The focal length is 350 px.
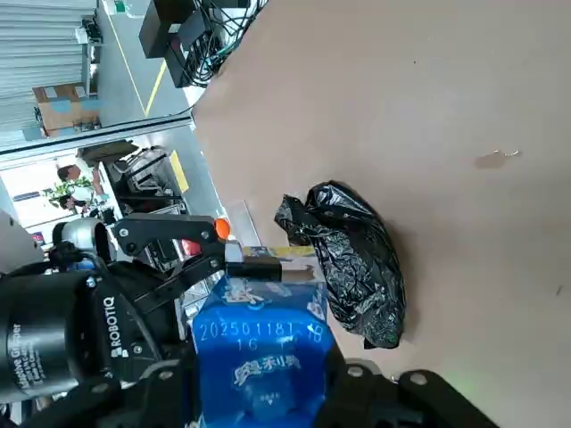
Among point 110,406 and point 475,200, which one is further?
point 475,200

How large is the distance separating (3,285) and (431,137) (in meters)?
0.567

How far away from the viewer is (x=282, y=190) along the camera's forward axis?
0.963 m

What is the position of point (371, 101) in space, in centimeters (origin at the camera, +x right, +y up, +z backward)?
(15.6, 21.0, -63.3)

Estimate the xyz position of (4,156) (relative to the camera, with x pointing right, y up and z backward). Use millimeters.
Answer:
(-844, 177, -1026)

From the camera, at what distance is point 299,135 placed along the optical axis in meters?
0.828

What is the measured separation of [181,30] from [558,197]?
3.400 feet

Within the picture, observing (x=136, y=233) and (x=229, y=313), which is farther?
(x=136, y=233)

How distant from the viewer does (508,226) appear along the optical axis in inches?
20.04

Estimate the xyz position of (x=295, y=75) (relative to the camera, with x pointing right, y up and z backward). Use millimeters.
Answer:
(20, 315, -774)

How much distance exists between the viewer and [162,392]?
9.7 cm

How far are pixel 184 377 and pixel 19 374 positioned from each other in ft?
0.418

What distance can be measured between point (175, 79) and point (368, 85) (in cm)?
84.2

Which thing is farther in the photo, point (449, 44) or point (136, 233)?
point (449, 44)

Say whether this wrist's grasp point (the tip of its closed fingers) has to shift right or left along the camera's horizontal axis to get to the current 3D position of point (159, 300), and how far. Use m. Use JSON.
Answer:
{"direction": "left", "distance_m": 0.070}

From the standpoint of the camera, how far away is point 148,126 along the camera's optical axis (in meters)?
1.237

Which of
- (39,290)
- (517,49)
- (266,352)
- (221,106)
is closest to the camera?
(266,352)

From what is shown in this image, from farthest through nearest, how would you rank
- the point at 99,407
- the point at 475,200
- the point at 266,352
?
the point at 475,200, the point at 266,352, the point at 99,407

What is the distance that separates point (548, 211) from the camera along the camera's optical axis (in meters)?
0.462

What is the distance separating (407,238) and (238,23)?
2.249ft

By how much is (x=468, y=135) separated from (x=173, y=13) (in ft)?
3.049

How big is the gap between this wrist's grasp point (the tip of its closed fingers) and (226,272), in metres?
0.034

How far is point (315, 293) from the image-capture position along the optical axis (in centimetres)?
13.7

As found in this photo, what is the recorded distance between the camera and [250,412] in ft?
0.386

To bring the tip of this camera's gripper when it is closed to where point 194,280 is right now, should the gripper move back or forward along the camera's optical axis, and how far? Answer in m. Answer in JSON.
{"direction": "forward", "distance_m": 0.061}

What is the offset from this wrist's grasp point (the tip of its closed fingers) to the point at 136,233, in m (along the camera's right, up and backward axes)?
(-0.084, 0.044, -0.058)

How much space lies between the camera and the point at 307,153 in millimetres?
828
